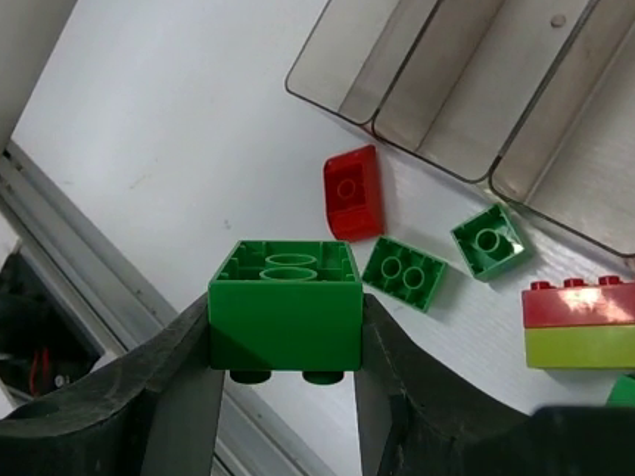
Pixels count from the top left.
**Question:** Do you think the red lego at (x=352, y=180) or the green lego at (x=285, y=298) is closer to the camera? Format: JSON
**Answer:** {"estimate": "green lego"}

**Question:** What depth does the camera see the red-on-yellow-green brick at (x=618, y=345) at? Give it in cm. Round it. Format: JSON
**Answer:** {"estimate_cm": 26}

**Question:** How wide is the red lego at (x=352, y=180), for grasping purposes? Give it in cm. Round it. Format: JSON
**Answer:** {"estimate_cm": 4}

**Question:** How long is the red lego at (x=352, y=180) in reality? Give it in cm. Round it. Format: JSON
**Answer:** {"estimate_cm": 6}

